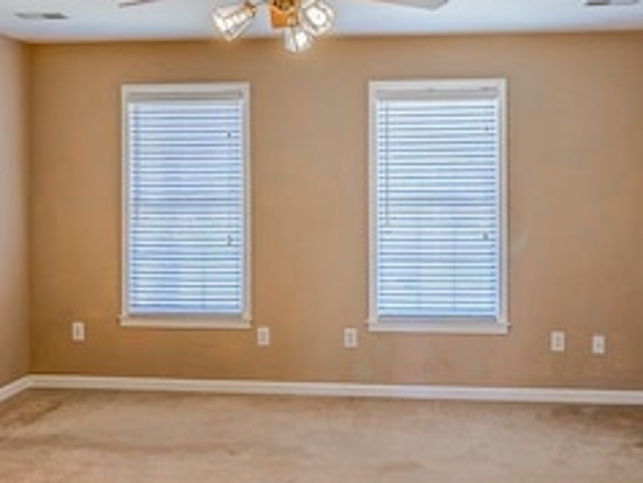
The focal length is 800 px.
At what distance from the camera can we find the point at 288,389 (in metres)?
5.63

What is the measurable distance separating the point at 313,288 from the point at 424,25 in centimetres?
194

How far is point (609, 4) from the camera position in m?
4.41

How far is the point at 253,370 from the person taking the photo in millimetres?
5695

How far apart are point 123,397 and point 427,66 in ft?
10.2

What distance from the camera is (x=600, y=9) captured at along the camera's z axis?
4.56m

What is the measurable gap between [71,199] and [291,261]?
5.45ft

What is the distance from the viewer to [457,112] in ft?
17.7

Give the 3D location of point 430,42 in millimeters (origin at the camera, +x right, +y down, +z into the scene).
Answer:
(750, -1379, 5369)

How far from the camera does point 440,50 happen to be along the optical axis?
211 inches

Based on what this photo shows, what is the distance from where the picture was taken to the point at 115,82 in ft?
18.6

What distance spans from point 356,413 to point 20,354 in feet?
8.05

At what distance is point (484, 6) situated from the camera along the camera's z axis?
449 cm

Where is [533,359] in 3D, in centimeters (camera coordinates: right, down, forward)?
(144, 78, 542)

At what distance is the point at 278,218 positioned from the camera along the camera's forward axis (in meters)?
5.59

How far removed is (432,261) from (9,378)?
304cm

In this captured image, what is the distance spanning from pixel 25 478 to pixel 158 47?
3.00 meters

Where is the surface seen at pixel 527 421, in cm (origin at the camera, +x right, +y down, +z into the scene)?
(128, 110, 498)
